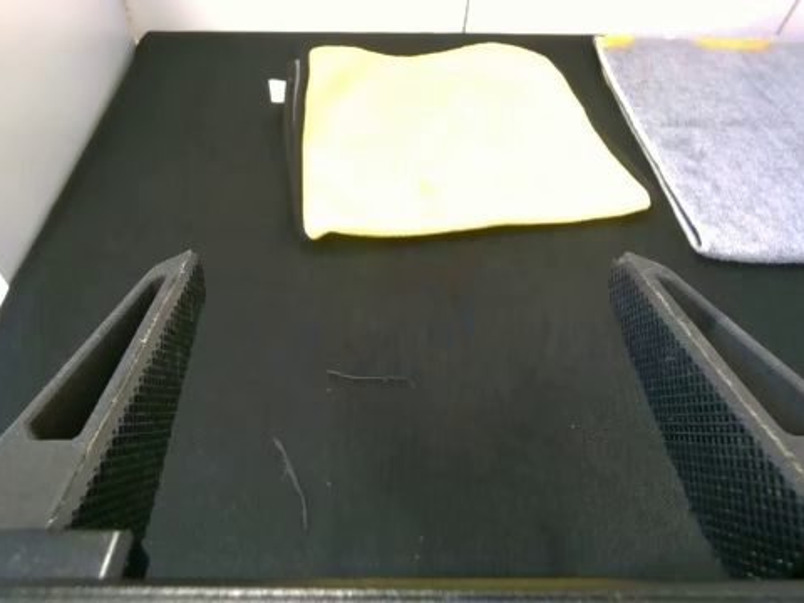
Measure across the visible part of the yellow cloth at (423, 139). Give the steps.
Actual size ≈ 28.5 cm
Edges: (302, 142), (597, 136)
Apparent size = √((597 - 302)² + (142 - 136)²) = 295 px
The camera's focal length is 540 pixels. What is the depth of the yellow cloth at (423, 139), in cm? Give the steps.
Depth = focal length · actual size / apparent size = 540 · 28.5 / 295 = 52.2 cm
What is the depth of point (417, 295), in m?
0.392
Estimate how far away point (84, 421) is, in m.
0.084
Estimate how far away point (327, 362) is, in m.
0.353
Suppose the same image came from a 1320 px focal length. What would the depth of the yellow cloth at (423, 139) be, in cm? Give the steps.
Depth = focal length · actual size / apparent size = 1320 · 28.5 / 295 = 127.5 cm
